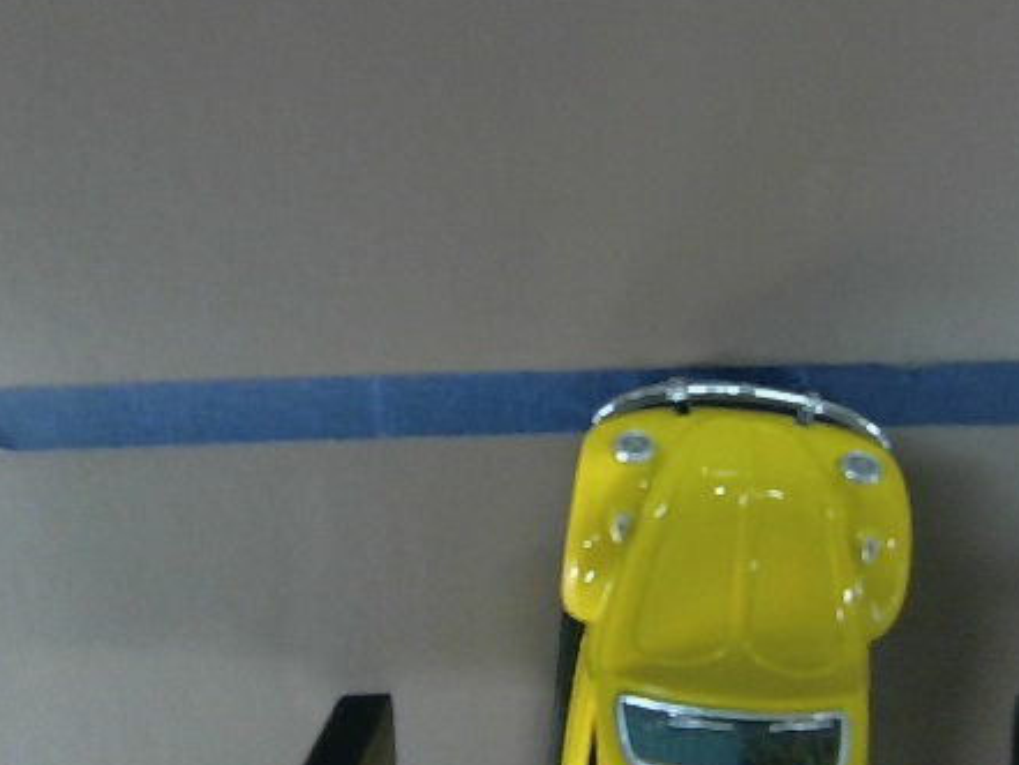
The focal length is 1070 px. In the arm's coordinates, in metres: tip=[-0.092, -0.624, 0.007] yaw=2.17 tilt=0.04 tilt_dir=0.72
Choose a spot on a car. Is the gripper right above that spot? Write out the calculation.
Car: at (735, 650)
Spot straight below the gripper: (696, 724)
Error right in the image ≈ 0.003 m
Error up in the image ≈ 0.024 m
Image right, in the arm's axes = (cos(yaw), sin(yaw)) = (cos(2.17), sin(2.17)) = (-0.564, 0.826)
Image up, in the arm's axes = (-sin(yaw), cos(yaw)) = (-0.826, -0.564)
Move = error right × image right + error up × image up = 0.003 × (-0.564, 0.826) + 0.024 × (-0.826, -0.564) = (-0.022, -0.011) m
Goal = tip + move = (-0.092, -0.624) + (-0.022, -0.011) = (-0.114, -0.635) m
Distance to move = √((-0.022)² + (-0.011)²) = 0.025 m
Lined up (within 0.02 m)? 0.025 ≥ 0.02, so no
